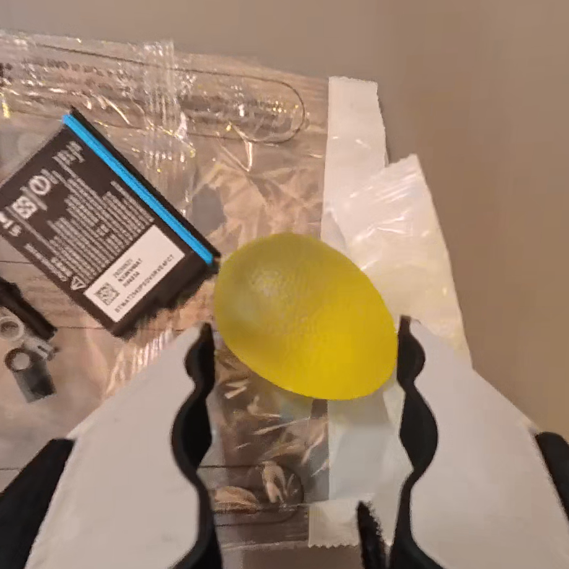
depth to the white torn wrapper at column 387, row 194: 175 millimeters
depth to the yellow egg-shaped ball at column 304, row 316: 139 millimeters
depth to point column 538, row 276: 183 millimeters
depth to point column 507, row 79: 196 millimeters
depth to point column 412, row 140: 186 millimeters
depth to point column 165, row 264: 154 millimeters
